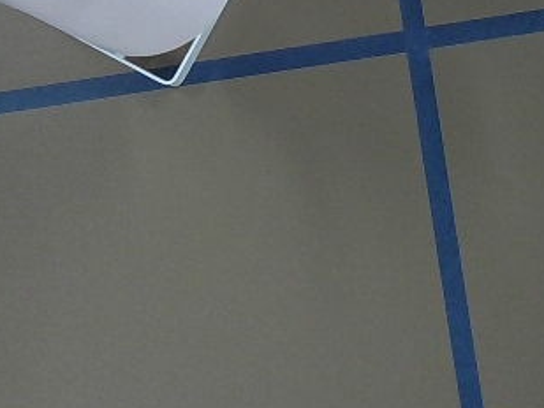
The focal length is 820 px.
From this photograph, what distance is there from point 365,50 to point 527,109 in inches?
3.05

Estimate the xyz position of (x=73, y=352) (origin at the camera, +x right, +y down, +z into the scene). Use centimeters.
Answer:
(-9.1, 6.7, 38.9)

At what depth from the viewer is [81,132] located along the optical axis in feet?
1.251

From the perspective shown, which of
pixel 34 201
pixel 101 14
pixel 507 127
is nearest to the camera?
pixel 101 14

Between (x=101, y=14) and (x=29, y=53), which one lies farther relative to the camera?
(x=29, y=53)

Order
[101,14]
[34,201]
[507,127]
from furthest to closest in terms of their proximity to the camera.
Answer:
[34,201]
[507,127]
[101,14]

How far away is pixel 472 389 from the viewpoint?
37.2 cm

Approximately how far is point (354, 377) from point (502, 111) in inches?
5.39

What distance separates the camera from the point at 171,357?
385 millimetres

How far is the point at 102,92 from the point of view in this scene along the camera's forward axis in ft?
1.243

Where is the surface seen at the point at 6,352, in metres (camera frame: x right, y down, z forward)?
(-0.122, 0.068, 0.393)

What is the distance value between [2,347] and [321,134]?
177mm

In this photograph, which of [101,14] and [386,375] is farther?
[386,375]

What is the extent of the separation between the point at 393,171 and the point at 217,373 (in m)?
0.122

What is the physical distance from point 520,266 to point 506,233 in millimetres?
16

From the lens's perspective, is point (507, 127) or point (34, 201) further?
point (34, 201)

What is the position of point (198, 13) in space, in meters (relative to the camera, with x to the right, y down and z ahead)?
(-0.025, -0.064, 0.270)

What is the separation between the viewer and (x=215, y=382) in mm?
384

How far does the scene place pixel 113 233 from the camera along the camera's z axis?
0.383 m

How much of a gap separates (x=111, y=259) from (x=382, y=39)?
0.160 metres

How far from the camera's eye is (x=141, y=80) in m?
0.377

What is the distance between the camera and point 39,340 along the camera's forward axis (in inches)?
15.38

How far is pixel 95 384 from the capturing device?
1.278 ft
